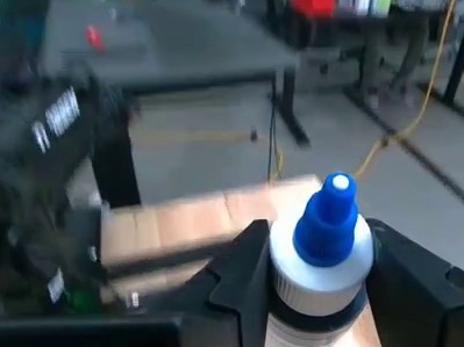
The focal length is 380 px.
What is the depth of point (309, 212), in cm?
8.5
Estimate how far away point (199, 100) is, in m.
2.91
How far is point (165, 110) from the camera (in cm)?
272.4
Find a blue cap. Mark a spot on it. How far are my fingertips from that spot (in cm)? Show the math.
Where the fingertips would meet: at (320, 235), depth ≈ 10.9 cm
Blue cap: at (327, 230), depth ≈ 8.3 cm
Forward = object depth - fingertip depth = 8.3 - 10.9 = -2.6 cm
Right of the fingertips ≈ -0.1 cm
Down from the fingertips ≈ -0.5 cm
Total distance = √(forward² + right² + down²) = √((-2.6)² + (-0.1)² + (-0.5)²) = 2.6 cm
